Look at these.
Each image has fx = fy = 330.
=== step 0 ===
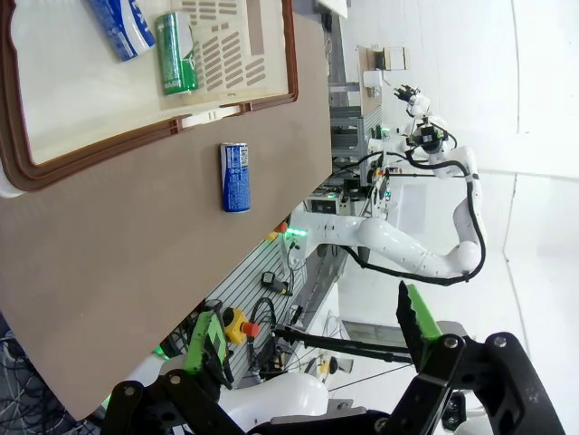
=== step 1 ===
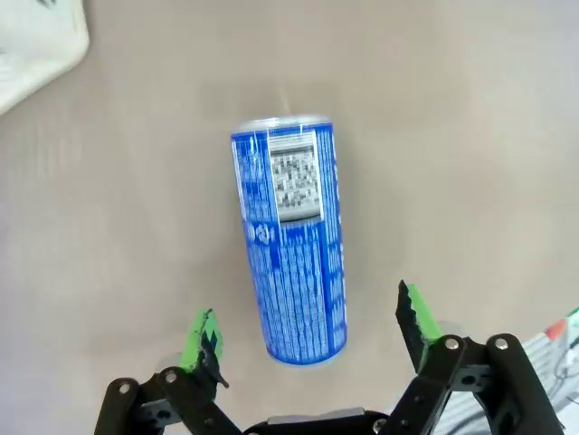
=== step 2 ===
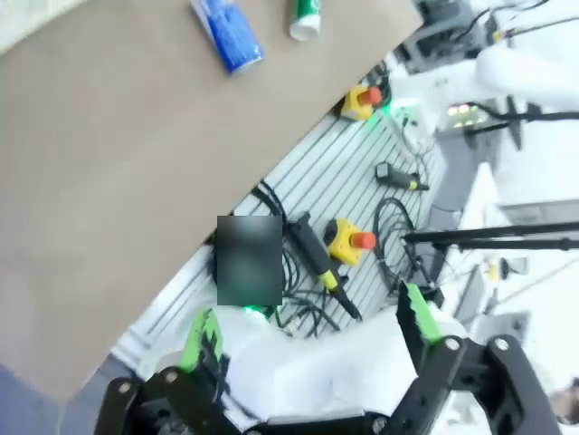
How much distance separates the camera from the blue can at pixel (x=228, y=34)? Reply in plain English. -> Depth: 364 mm.
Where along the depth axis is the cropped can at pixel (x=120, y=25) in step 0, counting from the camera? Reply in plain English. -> Close to 311 mm.
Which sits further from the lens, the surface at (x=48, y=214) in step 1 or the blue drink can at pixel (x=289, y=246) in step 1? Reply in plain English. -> The surface at (x=48, y=214) in step 1 is further away.
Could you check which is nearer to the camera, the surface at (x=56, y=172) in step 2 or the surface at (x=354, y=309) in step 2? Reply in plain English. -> Should be the surface at (x=56, y=172) in step 2.
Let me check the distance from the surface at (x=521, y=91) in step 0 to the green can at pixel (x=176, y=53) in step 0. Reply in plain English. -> Roughly 4632 mm in a straight line.
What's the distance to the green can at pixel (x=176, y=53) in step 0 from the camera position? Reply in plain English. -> Estimated at 410 mm.
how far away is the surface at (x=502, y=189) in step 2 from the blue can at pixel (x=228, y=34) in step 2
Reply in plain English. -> Best guess: 4024 mm.
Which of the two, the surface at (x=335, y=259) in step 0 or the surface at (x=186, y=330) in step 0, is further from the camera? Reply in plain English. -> The surface at (x=335, y=259) in step 0.
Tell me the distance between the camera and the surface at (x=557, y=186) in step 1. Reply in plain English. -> The surface at (x=557, y=186) in step 1 sits about 219 mm away.
